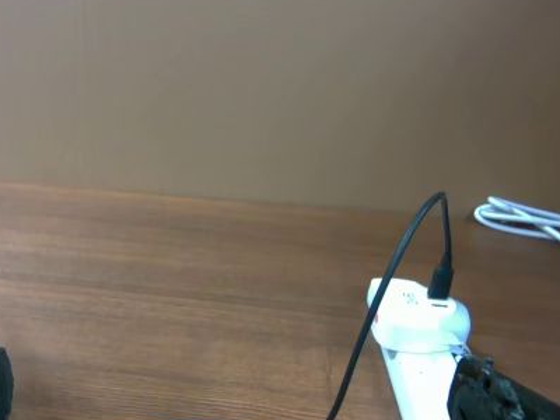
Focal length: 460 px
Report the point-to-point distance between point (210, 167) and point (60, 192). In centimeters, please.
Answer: 21.3 cm
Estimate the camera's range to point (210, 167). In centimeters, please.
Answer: 63.2 cm
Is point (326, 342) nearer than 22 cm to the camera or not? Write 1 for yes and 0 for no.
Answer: 0
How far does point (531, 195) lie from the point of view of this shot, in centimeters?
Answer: 68.2 cm
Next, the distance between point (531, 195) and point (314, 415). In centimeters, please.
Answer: 51.4 cm
